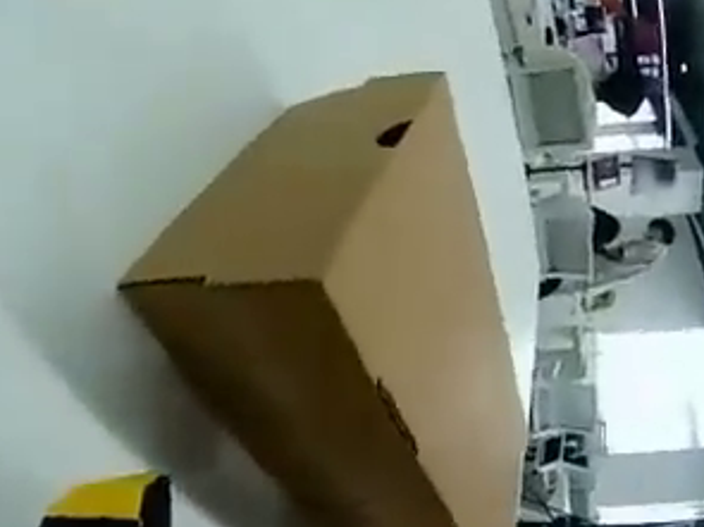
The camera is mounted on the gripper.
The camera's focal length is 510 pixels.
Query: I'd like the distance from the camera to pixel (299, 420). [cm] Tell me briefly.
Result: The depth of pixel (299, 420) is 17.5 cm.
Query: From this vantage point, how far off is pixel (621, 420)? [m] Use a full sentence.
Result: Relative to the camera, pixel (621, 420) sits at a depth of 4.555 m.
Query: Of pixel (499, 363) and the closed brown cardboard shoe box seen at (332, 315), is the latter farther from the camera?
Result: No.
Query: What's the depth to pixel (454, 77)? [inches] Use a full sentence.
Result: Seen from the camera, pixel (454, 77) lies at a depth of 23.6 in.
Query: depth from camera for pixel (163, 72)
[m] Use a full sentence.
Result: Relative to the camera, pixel (163, 72) sits at a depth of 0.189 m.
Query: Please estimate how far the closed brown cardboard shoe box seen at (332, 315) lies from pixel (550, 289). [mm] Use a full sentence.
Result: The vector from the closed brown cardboard shoe box seen at (332, 315) to pixel (550, 289) has a length of 3412 mm.
